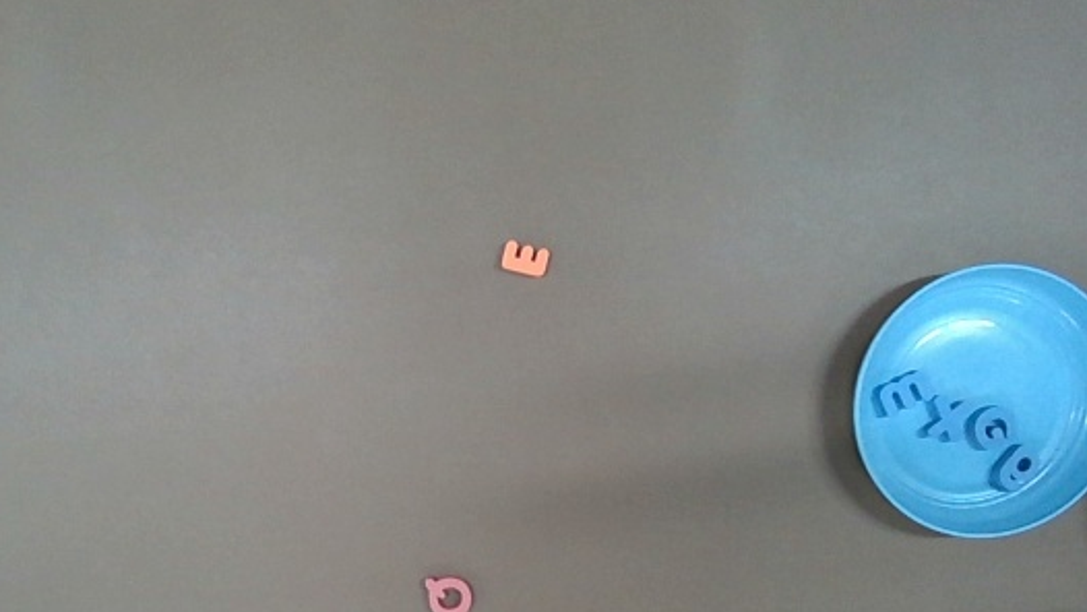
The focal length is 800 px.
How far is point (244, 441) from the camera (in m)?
0.60
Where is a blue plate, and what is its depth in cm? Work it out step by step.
Location: (976, 400)
Opposite edges: (970, 267), (970, 536)
Apparent span = 536 - 267 = 269 px
Physical span ~ 19.7 cm
Depth = focal length * physical span / apparent span = 800 * 19.7 / 269 = 58.6 cm
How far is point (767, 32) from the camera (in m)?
0.57
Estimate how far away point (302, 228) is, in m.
0.58
